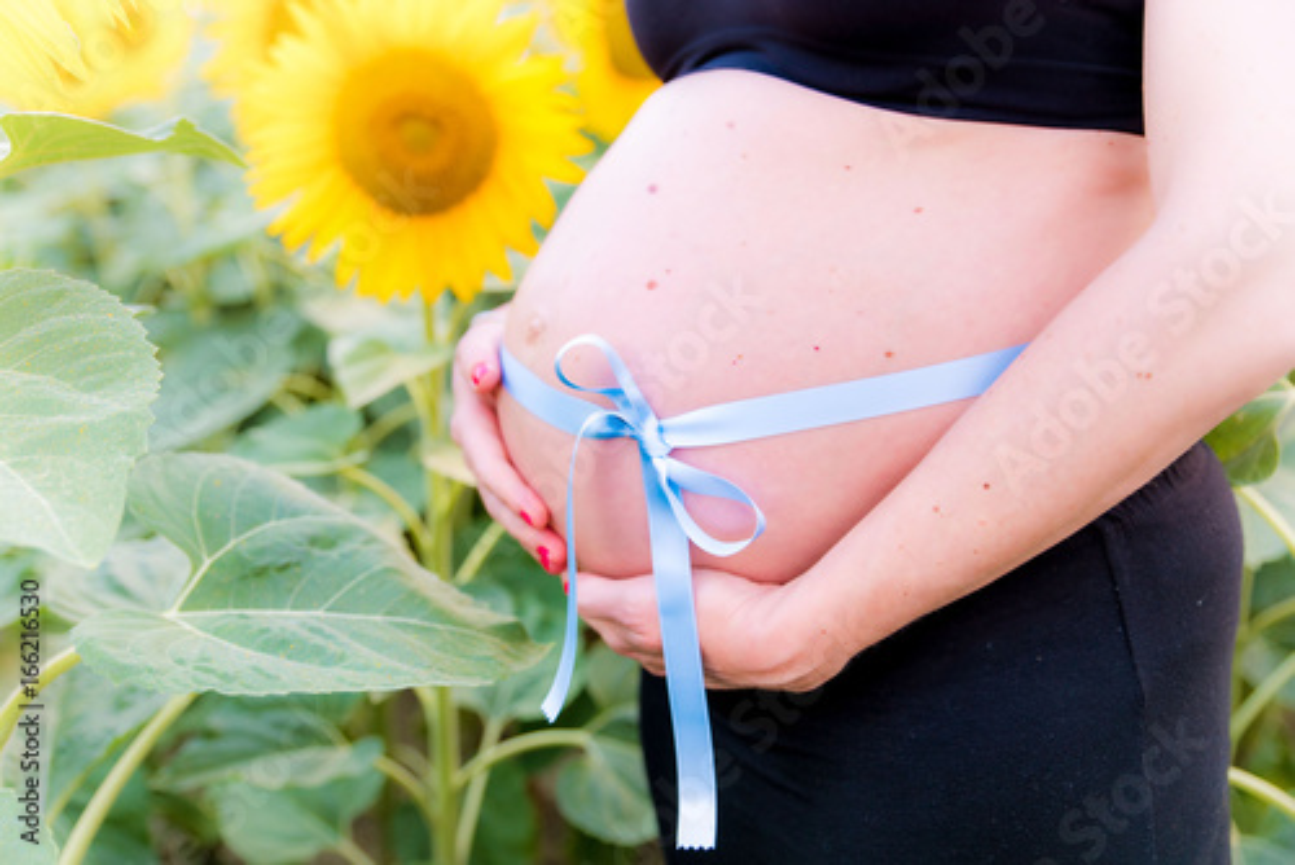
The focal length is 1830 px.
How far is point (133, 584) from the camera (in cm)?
119.0
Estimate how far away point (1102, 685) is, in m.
0.907
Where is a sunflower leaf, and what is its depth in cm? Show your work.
Position in the image: (291, 599)
Endpoints: (78, 625), (540, 651)
Span in the image = √((540 − 78)² + (651 − 625)²) = 463 px
True span ≈ 26.0 cm
Distance = focal length × true span ÷ span in the image = 1830 × 26.0 ÷ 463 = 102.8 cm
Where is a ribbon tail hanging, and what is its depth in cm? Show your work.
Position in the image: (679, 666)
Endpoints: (643, 454), (705, 848)
Span in the image = √((705 − 643)² + (848 − 454)²) = 399 px
True span ≈ 20.2 cm
Distance = focal length × true span ÷ span in the image = 1830 × 20.2 ÷ 399 = 92.6 cm
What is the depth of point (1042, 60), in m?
0.907
